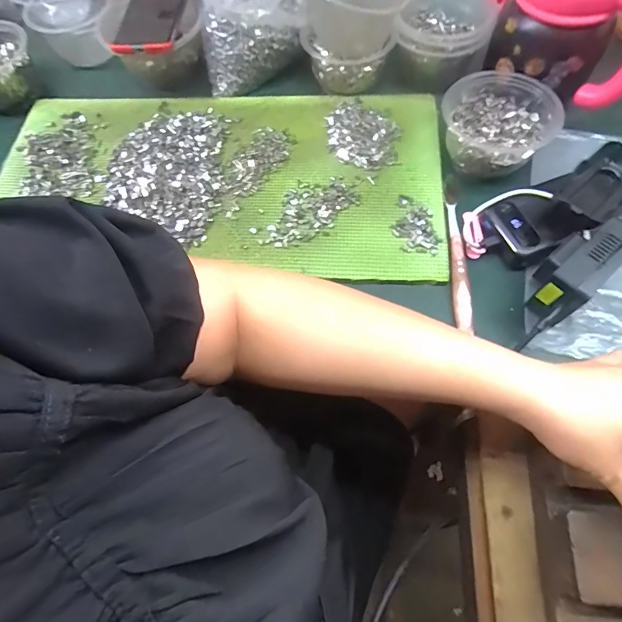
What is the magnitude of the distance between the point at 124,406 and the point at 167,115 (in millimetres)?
461

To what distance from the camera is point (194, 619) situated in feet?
0.506

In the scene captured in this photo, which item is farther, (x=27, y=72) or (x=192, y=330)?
(x=27, y=72)

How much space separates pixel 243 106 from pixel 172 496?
48.7 cm

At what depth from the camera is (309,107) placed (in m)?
0.491

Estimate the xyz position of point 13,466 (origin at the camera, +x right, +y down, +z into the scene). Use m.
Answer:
(-0.102, 0.053, 0.135)

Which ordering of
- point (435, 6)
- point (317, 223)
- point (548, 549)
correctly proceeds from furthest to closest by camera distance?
point (435, 6)
point (317, 223)
point (548, 549)

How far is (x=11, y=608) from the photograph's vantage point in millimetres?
130

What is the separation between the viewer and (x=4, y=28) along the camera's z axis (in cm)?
54.3

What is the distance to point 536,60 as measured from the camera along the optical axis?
1.391 ft

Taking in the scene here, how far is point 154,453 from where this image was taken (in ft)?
0.591

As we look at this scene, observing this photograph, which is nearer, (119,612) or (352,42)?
(119,612)

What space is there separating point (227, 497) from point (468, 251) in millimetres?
325

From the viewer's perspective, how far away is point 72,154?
49.2 centimetres

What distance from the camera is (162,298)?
207mm

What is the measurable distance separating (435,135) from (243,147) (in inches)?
8.94

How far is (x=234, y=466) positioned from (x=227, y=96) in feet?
1.609

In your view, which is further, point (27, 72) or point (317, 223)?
point (27, 72)

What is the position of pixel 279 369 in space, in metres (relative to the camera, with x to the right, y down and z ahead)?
(-0.021, 0.039, 0.259)

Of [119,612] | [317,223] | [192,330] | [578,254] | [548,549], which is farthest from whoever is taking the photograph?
[317,223]

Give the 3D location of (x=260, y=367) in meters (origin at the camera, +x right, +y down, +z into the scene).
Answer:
(-0.033, 0.038, 0.262)

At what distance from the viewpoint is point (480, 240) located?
40.1 centimetres

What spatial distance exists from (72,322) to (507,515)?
339mm
